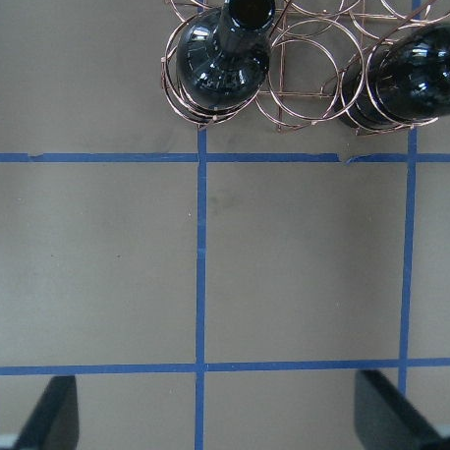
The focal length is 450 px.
[request] In the approach direction, what's the distance between the fingertips and the bottle at (223, 47)? Answer in centimeters. No need to be exact.
[reply] ~14 cm
[request] Which way to the bottle at (223, 47) from the tool tip, left or right?
[reply] right
